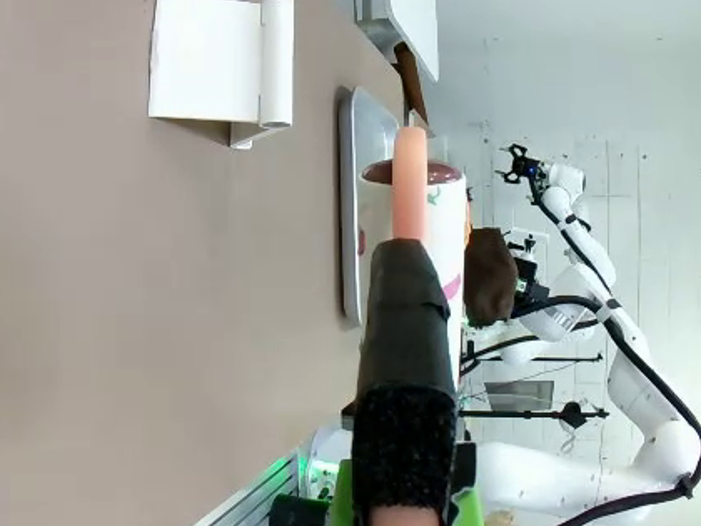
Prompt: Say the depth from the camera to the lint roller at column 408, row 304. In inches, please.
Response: Around 5.2 inches.

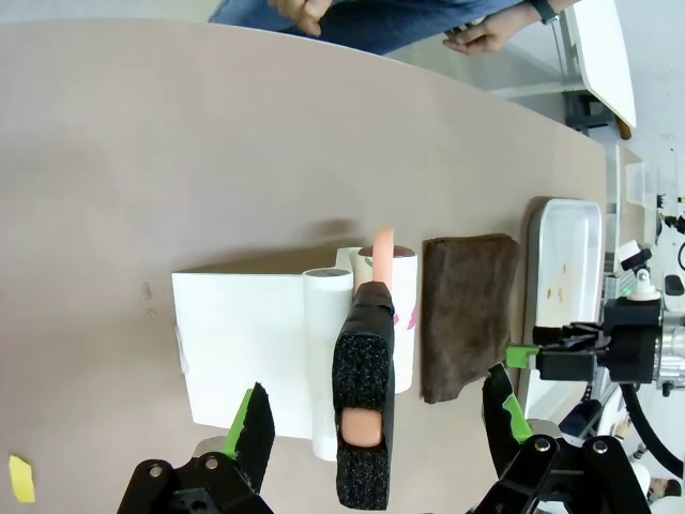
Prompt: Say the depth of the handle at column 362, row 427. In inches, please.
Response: Around 5.3 inches.

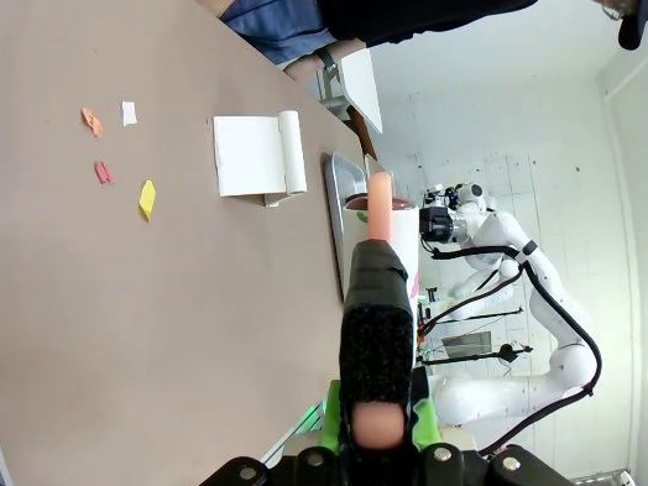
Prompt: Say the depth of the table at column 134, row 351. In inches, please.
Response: Around 14.1 inches.

